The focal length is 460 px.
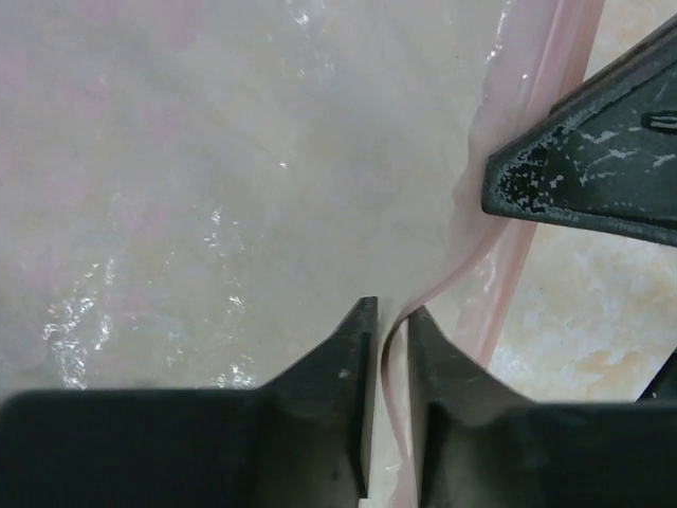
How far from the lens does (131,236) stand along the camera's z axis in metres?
0.272

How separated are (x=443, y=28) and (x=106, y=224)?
251 mm

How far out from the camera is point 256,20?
0.296 metres

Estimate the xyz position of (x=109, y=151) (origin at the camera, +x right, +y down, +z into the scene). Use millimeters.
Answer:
(-130, -58, 275)

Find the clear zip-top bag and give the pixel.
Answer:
[198, 159]

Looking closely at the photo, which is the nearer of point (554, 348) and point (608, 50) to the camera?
point (554, 348)

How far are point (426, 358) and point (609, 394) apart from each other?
27.4 cm

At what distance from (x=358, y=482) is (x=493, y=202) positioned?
0.064 meters

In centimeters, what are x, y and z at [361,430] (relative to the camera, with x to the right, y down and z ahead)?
(0.4, 3.4, 8.7)

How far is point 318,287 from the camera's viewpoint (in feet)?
0.922

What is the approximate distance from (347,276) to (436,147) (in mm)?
105

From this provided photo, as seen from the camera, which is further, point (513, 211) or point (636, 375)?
point (636, 375)

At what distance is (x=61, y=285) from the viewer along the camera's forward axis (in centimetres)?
26.4

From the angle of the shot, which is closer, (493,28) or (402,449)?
(402,449)

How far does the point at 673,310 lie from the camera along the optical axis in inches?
12.19

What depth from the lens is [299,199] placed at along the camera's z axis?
28.6 centimetres

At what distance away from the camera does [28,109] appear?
0.273 m

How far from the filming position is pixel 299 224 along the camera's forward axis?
0.284 m
